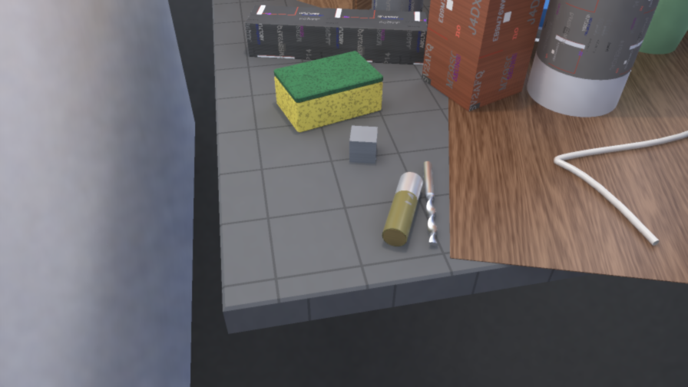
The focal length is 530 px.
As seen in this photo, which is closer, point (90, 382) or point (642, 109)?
point (90, 382)

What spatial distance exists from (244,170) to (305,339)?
66.2 centimetres

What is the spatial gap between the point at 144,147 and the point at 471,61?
561 millimetres

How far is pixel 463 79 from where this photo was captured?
50.3 cm

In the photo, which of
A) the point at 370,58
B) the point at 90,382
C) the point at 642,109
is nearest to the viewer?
the point at 90,382

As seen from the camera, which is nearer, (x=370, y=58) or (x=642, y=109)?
(x=642, y=109)

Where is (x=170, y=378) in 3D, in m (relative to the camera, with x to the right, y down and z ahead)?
(-0.265, 0.283, 0.813)

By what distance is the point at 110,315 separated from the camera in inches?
22.13

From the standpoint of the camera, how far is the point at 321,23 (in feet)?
1.866

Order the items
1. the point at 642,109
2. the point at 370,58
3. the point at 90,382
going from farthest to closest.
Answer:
the point at 370,58, the point at 642,109, the point at 90,382

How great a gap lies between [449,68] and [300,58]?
0.172m

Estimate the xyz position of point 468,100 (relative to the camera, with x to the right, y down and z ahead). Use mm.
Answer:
(119, -89, 509)

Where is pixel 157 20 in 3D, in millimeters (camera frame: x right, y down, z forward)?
(-395, -366, 1124)

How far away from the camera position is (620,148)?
0.465 meters

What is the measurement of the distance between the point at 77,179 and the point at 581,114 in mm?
489

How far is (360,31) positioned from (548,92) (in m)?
0.202

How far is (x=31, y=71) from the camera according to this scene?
0.439 meters

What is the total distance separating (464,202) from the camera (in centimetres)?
41.9

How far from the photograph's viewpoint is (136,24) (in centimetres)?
89.9

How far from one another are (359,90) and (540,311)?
0.788 meters

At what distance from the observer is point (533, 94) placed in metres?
0.530

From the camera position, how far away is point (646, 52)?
1.986 feet
